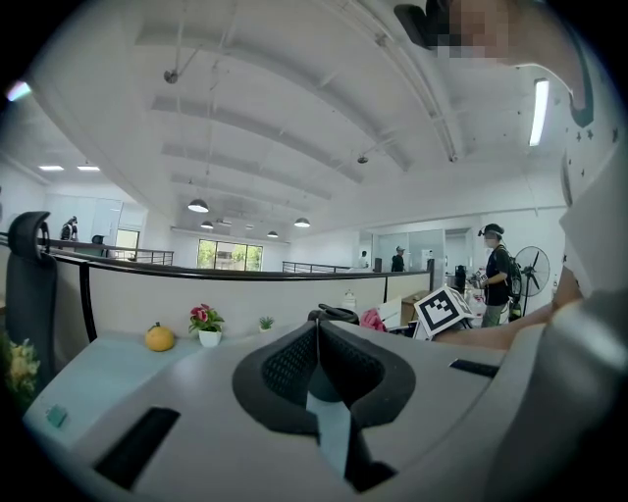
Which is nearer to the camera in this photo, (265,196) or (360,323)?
(360,323)

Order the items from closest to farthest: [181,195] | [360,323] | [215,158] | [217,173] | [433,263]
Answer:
[360,323] < [433,263] < [215,158] < [217,173] < [181,195]

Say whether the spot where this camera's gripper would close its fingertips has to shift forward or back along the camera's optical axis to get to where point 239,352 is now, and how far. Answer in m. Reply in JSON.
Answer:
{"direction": "back", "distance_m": 0.047}

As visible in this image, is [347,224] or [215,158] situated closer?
[215,158]

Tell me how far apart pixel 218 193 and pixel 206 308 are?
5.36 meters

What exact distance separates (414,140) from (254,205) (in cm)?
527.9

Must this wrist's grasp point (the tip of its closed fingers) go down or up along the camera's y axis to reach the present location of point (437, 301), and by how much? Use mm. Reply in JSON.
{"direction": "down", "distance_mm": 35}

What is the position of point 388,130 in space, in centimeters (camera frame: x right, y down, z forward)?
(140.8, -224.5, 222.3)

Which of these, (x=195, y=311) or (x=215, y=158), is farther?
(x=215, y=158)

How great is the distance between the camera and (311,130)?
2.58 metres

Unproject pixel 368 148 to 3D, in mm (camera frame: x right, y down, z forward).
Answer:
(1217, -2245, 2865)

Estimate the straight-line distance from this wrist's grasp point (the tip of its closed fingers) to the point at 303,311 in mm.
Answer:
657

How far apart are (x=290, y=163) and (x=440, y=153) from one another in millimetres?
3629

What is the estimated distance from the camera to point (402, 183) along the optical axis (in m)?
3.32

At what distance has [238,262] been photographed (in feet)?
17.01

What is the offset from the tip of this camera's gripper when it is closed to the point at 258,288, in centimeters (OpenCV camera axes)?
(-24.1, 11.7, 47.5)

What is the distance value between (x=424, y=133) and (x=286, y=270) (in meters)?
5.58

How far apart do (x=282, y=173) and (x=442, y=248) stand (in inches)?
215.52

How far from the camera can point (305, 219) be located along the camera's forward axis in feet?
15.01

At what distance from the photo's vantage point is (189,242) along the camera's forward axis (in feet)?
15.80

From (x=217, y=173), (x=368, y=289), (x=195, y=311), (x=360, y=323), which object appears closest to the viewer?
(x=360, y=323)

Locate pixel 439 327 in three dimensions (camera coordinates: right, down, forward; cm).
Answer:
(18.9, 12.2, 16.9)

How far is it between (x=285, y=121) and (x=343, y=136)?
1234mm

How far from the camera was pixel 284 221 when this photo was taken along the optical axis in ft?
20.20

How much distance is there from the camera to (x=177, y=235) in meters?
4.52

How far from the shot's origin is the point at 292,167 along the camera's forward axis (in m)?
3.78

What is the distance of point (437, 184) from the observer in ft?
8.68
